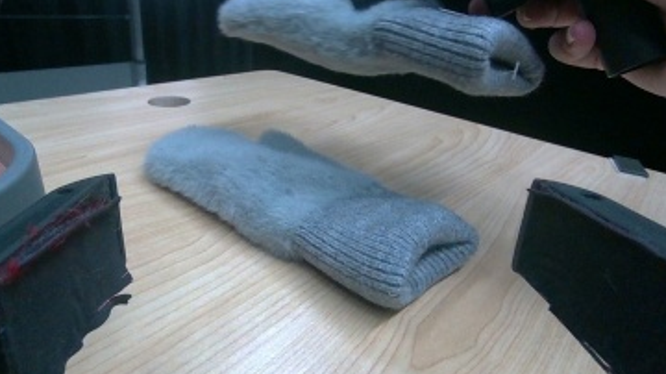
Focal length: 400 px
the knitted cuff @ 389,243 est. width ... 2.6 in
